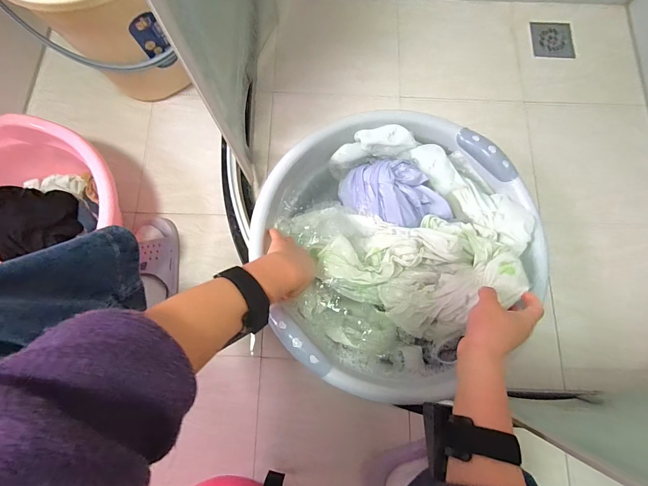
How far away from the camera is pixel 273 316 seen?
44.1cm

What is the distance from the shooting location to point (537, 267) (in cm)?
48.3

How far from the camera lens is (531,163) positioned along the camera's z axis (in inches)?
28.52

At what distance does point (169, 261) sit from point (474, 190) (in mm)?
595

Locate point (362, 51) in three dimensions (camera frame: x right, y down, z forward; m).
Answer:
(0.095, -0.471, 0.786)

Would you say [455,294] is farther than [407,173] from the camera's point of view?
No

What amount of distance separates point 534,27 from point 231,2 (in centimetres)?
76.1

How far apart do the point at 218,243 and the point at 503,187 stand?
554mm

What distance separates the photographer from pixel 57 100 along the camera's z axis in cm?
78.9

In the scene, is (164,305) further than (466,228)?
No

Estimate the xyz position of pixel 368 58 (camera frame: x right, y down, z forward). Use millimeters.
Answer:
(109, -452, 784)

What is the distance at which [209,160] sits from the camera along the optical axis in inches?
28.49

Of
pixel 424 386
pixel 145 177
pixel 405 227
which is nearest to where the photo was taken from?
pixel 424 386

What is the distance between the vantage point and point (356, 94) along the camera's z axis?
2.482ft

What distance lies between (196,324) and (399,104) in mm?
691

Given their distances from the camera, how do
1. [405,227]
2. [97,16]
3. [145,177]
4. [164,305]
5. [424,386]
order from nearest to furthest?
[164,305]
[424,386]
[405,227]
[97,16]
[145,177]

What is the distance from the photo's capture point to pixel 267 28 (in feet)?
2.375

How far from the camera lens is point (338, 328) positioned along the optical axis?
48.5 cm

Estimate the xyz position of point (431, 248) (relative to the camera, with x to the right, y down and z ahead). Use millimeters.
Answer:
(155, 8, 460)

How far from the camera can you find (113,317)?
0.222 metres

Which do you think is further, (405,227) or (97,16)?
(97,16)

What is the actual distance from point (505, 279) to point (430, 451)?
8.95 inches

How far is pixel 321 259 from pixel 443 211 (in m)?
0.216
